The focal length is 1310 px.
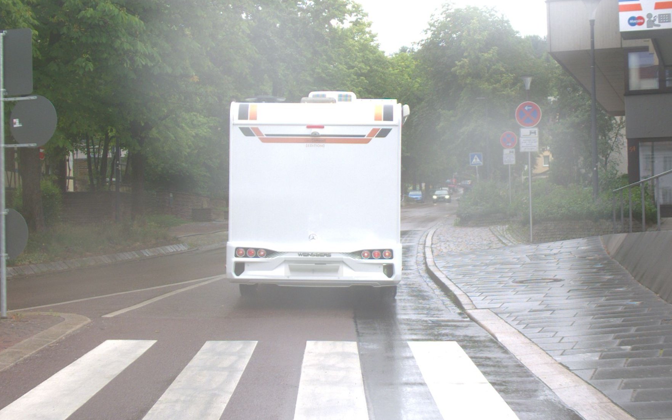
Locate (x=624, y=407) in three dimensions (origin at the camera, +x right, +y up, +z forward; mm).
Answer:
(2002, -1359, 9086)

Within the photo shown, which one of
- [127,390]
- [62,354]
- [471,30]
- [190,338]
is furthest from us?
[471,30]

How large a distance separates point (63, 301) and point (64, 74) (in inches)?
429

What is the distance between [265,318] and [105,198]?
114 feet

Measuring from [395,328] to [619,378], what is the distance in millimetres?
6022

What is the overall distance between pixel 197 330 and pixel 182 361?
268 centimetres

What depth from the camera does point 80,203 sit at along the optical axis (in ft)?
164

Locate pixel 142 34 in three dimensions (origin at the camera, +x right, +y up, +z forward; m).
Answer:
(-4.06, 3.67, 27.52)

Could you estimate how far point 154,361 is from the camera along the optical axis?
11655 mm

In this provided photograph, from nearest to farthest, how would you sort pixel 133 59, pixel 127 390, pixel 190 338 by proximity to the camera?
pixel 127 390
pixel 190 338
pixel 133 59

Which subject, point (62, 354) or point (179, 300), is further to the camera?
point (179, 300)

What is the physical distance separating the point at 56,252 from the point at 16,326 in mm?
13745

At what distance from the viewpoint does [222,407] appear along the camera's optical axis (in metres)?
9.27

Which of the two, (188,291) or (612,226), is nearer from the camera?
(188,291)

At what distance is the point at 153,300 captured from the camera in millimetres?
17862

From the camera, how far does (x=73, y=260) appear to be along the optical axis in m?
27.2

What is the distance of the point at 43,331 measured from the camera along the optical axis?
1416 centimetres

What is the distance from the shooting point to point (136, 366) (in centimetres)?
1130

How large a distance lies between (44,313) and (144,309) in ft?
4.14

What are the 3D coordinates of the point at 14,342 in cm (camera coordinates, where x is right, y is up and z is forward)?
(-318, -130, 1298)

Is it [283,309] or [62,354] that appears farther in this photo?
[283,309]

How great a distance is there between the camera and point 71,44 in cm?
2687

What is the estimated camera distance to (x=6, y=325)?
1454cm
